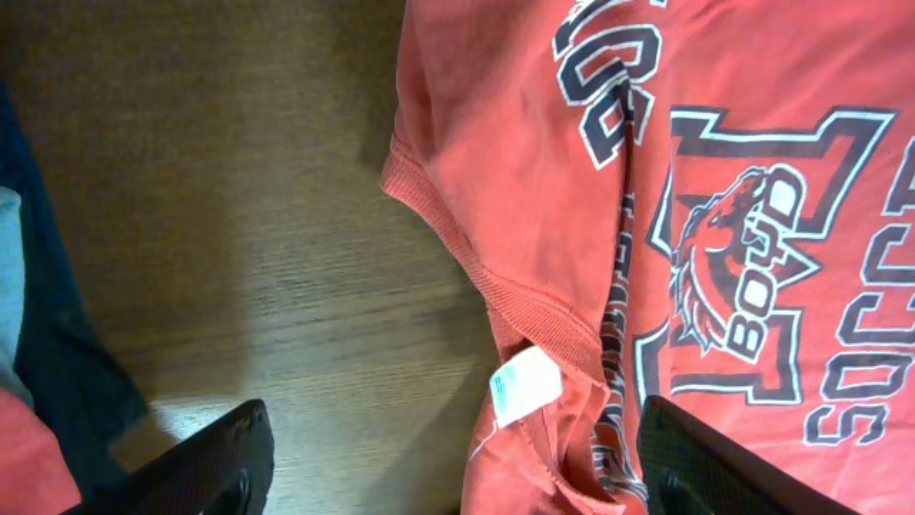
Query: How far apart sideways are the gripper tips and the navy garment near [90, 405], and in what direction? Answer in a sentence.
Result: The side offset from the fingertips to the navy garment near [90, 405] works out to 14.8 centimetres to the left.
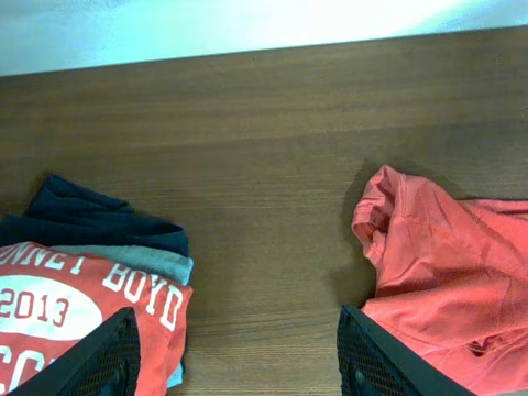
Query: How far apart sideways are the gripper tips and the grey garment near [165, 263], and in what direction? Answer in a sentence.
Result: The side offset from the fingertips to the grey garment near [165, 263] works out to 8.7 centimetres to the left.
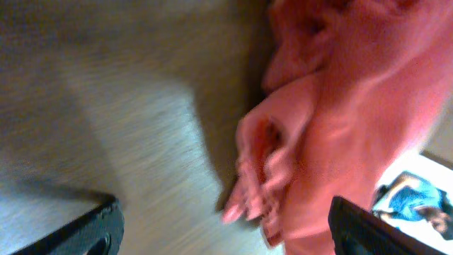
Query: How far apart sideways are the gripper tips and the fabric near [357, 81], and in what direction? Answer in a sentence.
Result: The side offset from the fingertips to the fabric near [357, 81] works out to 5.7 centimetres to the right.
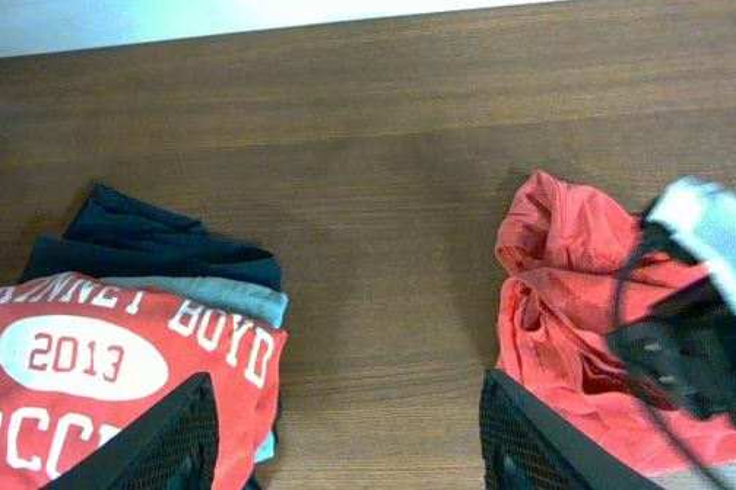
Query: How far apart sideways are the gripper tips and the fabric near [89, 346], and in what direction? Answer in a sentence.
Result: The side offset from the fingertips to the fabric near [89, 346] works out to 20.1 centimetres to the left.
